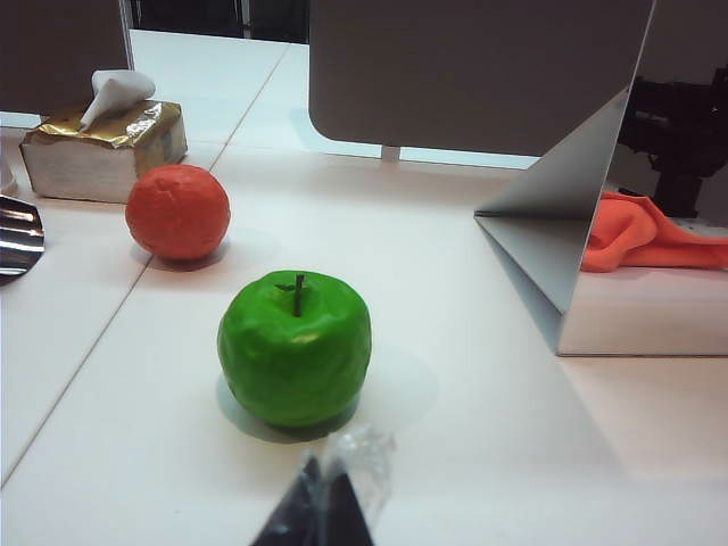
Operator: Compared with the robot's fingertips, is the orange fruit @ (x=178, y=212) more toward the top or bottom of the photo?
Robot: top
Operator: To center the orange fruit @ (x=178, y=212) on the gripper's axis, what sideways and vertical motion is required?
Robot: left 5.1 inches; down 2.3 inches
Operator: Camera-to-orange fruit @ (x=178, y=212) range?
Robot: approx. 14.3 inches
